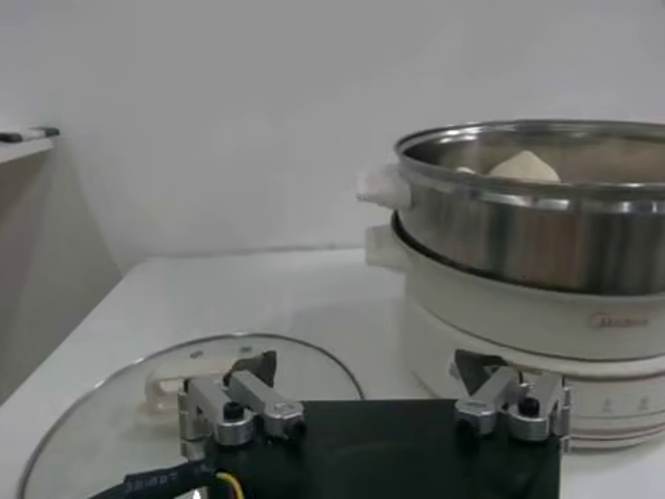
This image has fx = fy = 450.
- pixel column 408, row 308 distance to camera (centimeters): 42.4
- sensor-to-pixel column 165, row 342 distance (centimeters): 52.6
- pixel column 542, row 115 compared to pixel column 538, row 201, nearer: pixel column 538, row 201
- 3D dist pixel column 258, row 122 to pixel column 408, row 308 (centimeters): 39.6
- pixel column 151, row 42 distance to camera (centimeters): 63.0
